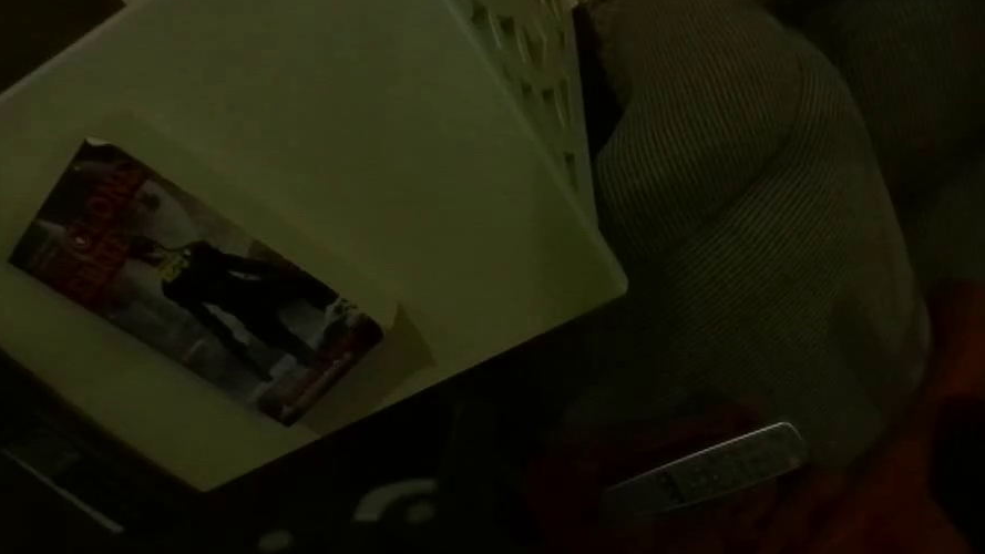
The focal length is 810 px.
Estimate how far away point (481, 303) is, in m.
0.48
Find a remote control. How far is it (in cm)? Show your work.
Pixel: (707, 474)
Edge pixels: (607, 508), (803, 441)
Size in the image = sqrt((803 - 607)^2 + (508 - 441)^2) = 207 px
True size: about 16.2 cm
Distance from the camera = focal length * true size / size in the image = 810 * 16.2 / 207 = 63.4 cm
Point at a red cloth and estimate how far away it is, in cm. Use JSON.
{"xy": [885, 530], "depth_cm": 66.3}
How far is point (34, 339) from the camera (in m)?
0.49
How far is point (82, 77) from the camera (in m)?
0.40
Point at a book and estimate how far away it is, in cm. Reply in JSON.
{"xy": [208, 279], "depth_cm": 43.4}
